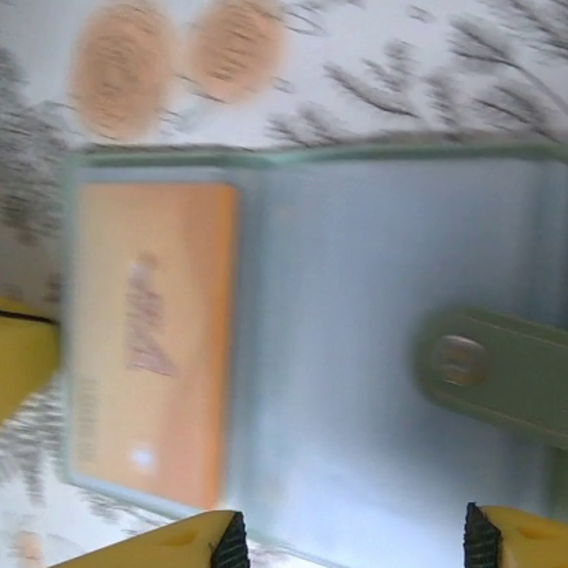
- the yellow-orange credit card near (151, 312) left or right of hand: Left
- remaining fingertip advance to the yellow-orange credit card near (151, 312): 67 millimeters
